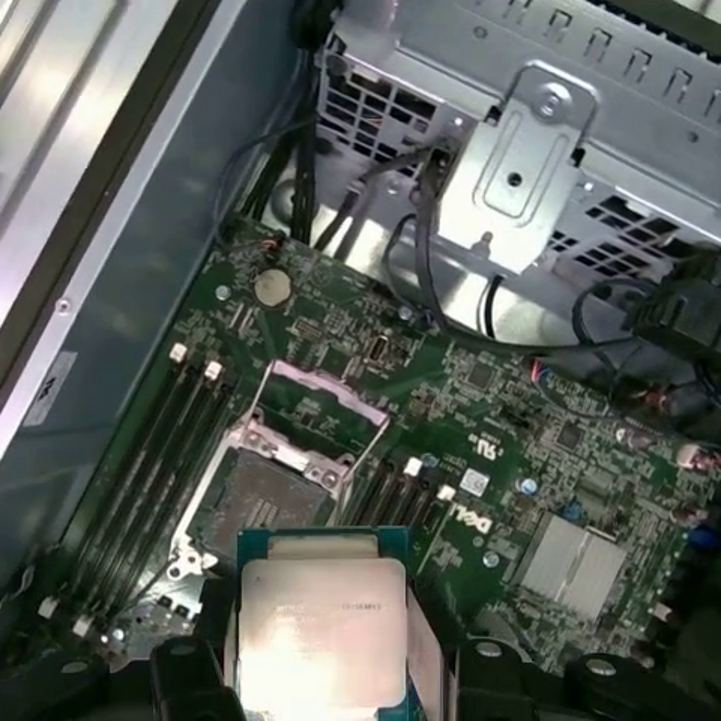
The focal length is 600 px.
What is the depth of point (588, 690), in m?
0.101
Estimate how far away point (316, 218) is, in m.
0.348
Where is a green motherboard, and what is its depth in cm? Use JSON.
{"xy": [547, 511], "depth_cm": 31.8}
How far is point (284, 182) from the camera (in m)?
0.348
